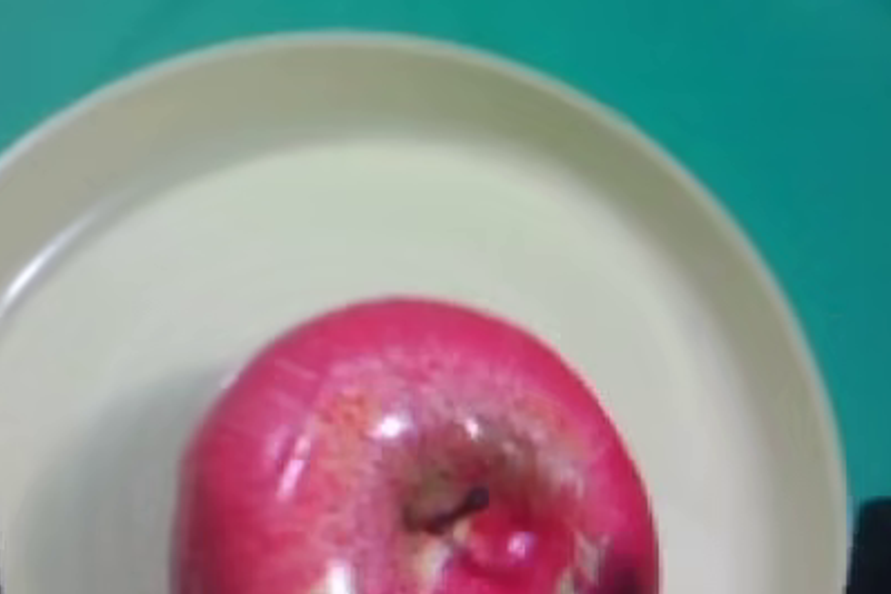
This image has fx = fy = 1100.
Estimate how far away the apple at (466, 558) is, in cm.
15.8
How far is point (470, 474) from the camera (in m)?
0.152
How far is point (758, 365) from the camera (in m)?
0.228
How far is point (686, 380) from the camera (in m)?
0.233
